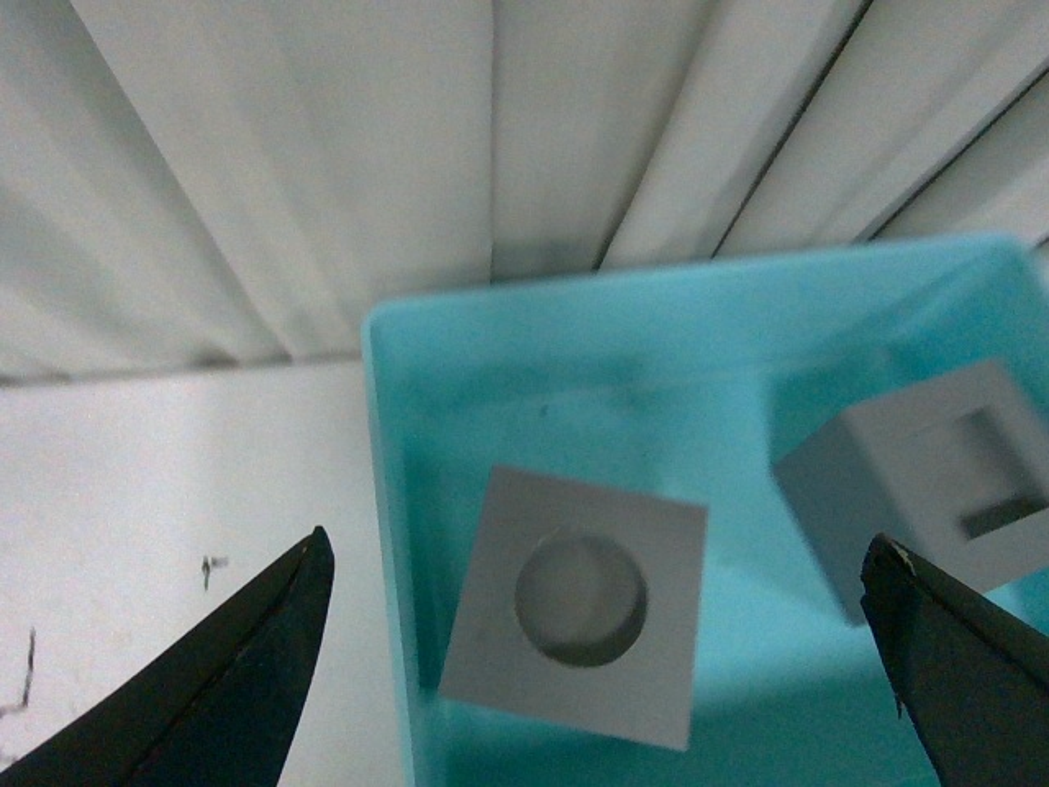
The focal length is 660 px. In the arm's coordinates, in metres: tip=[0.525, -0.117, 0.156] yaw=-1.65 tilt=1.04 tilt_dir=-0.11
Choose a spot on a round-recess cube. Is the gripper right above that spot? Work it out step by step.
Round-recess cube: pixel (500, 658)
Spot straight below the gripper: (514, 670)
Error right in the image ≈ -0.005 m
Error up in the image ≈ 0.004 m
Image right, in the arm's axes = (cos(yaw), sin(yaw)) = (cos(-1.65), sin(-1.65)) = (-0.079, -0.997)
Image up, in the arm's axes = (-sin(yaw), cos(yaw)) = (0.997, -0.079)
Move = error right · image right + error up · image up = -0.005 · (-0.079, -0.997) + 0.004 · (0.997, -0.079) = (0.004, 0.005) m
Goal = tip + move = (0.525, -0.117) + (0.004, 0.005) = (0.529, -0.112) m
Distance to move = √(0.004² + 0.005²) = 0.006 m
Lined up (within 0.02 m)? 0.006 < 0.02, so yes
